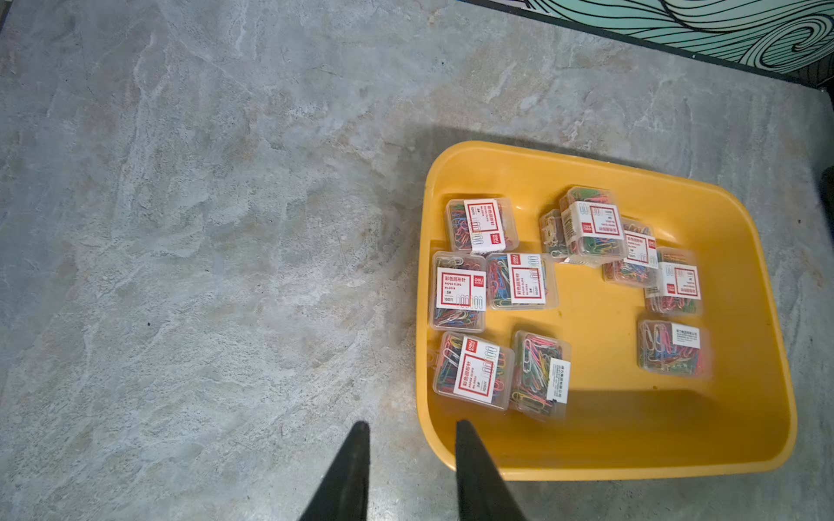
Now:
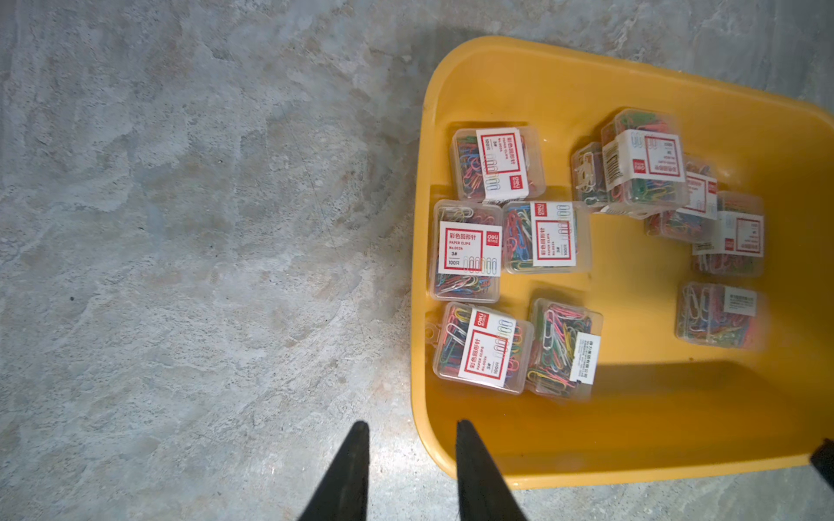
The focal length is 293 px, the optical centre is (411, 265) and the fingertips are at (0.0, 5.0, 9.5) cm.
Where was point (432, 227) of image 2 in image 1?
[432, 272]
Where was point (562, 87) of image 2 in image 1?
[526, 171]
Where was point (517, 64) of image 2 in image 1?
[492, 157]
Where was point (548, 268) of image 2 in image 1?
[524, 305]
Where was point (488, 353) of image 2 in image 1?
[478, 373]
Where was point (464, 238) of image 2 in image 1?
[456, 280]
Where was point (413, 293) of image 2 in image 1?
[417, 324]
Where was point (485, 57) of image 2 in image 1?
[470, 153]
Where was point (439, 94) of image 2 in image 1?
[437, 176]
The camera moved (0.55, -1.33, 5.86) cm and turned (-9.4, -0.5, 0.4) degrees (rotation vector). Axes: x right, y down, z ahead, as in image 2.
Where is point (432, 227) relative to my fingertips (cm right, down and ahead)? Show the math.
In image 1: (432, 272)
Lens distortion: small
Corrected for the turn = (432, 272) rotated by (9.4, 0.5, -0.4) degrees = (435, 223)
Parallax in y = 223 - 227 = -4 px, too small to triangulate
Depth ≈ 22.0 cm
Right of the camera ≈ 1.6 cm
Down from the camera ≈ -2.7 cm
From the fingertips = (right, down, depth) - fingertips = (1.6, -2.7, 22.0) - (0.0, 5.0, 9.5) = (1.6, -7.7, 12.5) cm
Is that point where the fingertips would close? no
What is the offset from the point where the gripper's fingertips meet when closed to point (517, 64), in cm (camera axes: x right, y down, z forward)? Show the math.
In image 1: (492, 157)
Lens distortion: small
Corrected for the turn = (492, 157) rotated by (9.4, 0.5, -0.4) degrees = (500, 97)
Parallax in y = 97 - 64 = 33 px
Pixels from centre = 97 - 265 = -168 px
Depth = (focal length × move down - pixels from centre × move ahead) / parallax = (293 × (-1.33) - (-168) × 5.86) / 33 = (-389.69 - (-984.48)) / 33 = 594.79 / 33 = 18.0 cm
Right of the camera ≈ 6.6 cm
Down from the camera ≈ -11.7 cm
From the fingertips = (right, down, depth) - fingertips = (6.6, -11.7, 18.0) - (0.0, 5.0, 9.5) = (6.6, -16.7, 8.5) cm
Is that point where the fingertips would close? no
